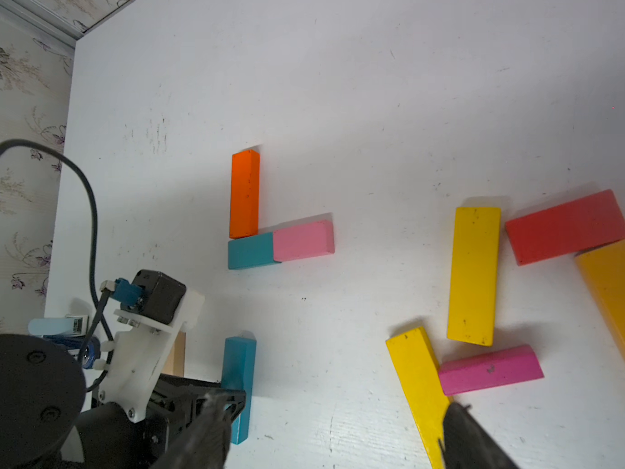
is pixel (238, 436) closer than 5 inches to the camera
No

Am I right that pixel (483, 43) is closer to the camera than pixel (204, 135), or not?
Yes

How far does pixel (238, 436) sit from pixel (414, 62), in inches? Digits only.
14.1

